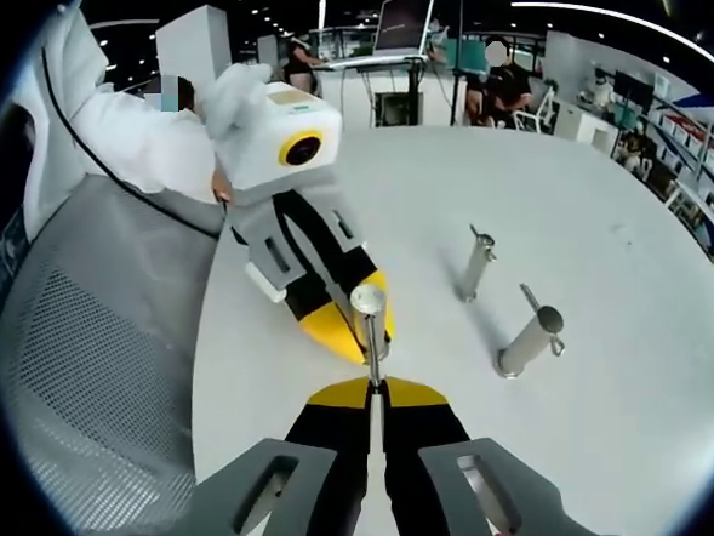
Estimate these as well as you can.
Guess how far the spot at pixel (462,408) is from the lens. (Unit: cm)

It's about 14.4 centimetres away.

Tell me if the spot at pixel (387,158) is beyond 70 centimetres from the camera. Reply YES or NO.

NO

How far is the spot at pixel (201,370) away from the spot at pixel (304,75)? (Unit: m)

The distance is about 3.648 metres.

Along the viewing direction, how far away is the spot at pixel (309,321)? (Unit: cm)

I'd say 15.2 centimetres.

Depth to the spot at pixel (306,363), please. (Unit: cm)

Approximately 17.7 centimetres.

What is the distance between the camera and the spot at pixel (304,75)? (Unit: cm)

264.6 centimetres or so.

